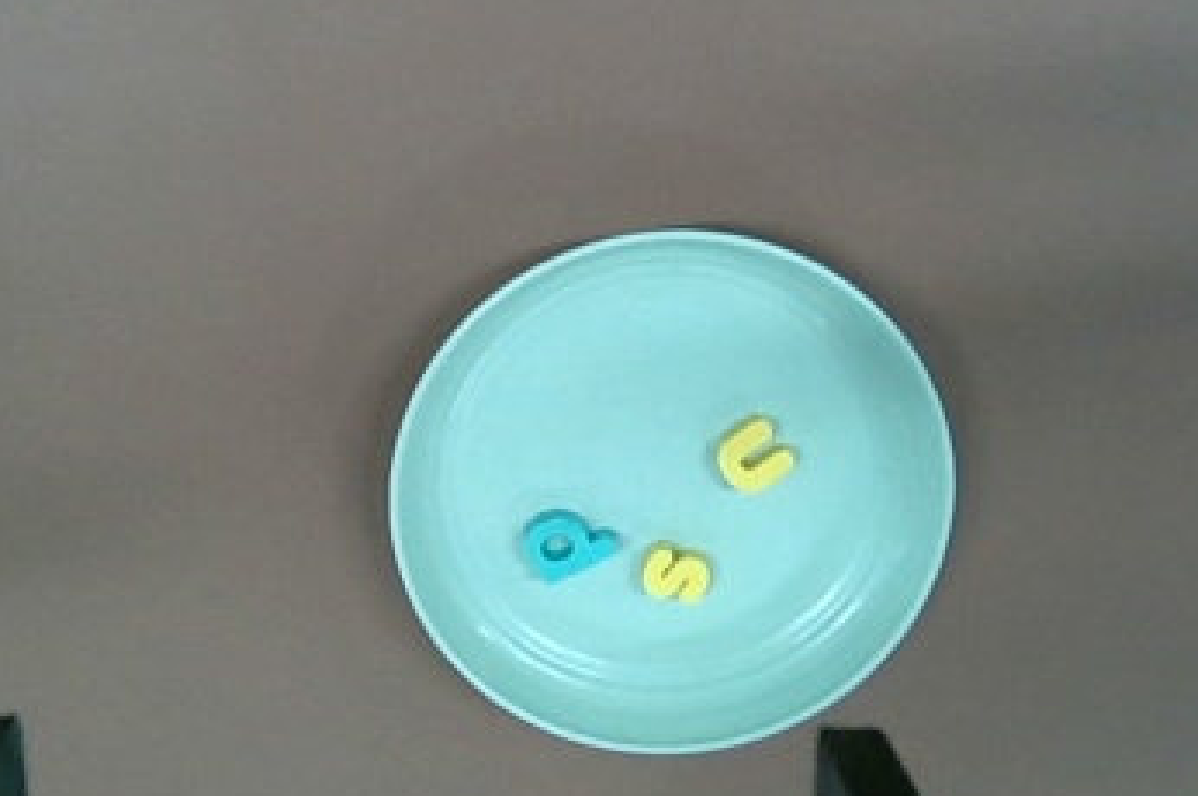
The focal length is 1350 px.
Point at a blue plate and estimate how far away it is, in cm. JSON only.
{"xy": [586, 392], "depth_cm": 48.0}
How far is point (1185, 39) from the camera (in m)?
0.452
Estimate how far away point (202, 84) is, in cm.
45.6
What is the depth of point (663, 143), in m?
0.461
